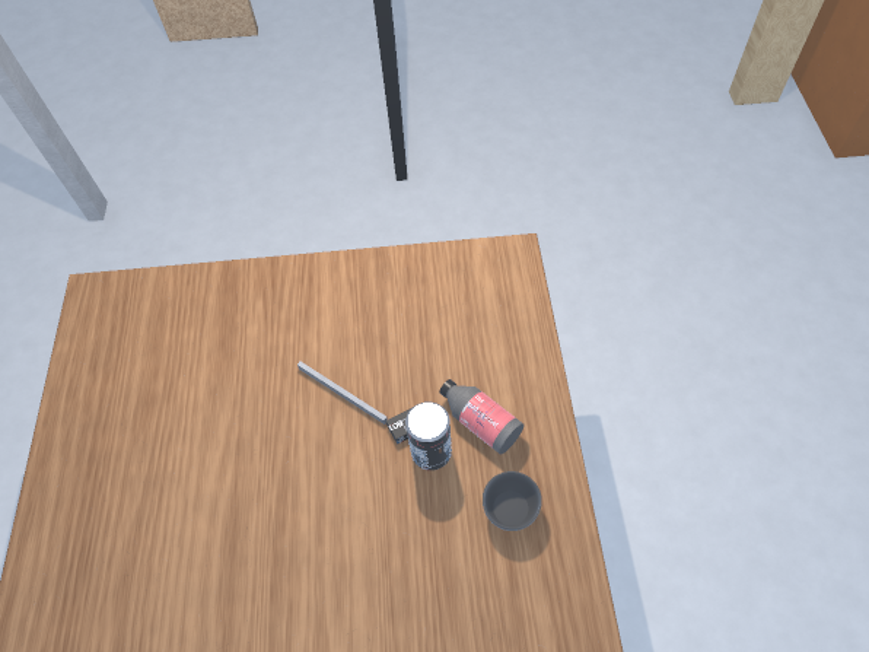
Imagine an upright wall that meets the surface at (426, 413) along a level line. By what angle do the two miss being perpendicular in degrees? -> 0 degrees.
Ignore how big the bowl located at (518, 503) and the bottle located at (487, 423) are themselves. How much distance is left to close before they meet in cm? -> 4 cm.
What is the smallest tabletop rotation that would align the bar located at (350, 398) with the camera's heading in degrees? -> 50 degrees.
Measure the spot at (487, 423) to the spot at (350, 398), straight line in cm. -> 24 cm.
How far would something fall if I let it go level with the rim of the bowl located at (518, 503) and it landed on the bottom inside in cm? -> 4 cm.
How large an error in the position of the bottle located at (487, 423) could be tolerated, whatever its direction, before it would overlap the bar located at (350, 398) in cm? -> 10 cm.
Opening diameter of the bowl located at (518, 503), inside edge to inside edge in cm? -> 9 cm.
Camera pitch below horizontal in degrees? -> 57 degrees.
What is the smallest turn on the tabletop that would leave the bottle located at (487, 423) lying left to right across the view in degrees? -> 43 degrees.
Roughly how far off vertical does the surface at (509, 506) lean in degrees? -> 90 degrees.
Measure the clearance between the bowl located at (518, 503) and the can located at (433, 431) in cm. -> 8 cm.
